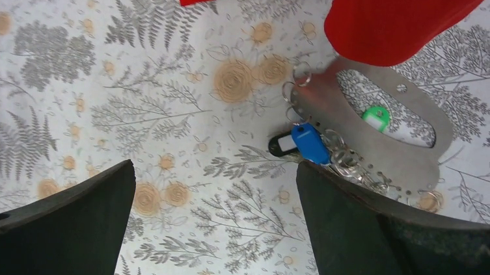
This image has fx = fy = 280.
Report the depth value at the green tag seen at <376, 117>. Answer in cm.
Roughly 25.7 centimeters.
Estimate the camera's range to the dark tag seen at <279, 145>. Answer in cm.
Roughly 28.0 centimeters.
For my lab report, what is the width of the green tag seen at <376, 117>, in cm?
Roughly 2.4 centimeters.
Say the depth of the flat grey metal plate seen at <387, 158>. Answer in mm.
Roughly 258 millimeters.
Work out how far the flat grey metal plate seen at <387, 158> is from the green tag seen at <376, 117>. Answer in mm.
Roughly 39 millimeters.
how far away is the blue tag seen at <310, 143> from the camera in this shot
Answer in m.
Roughly 0.268 meters.
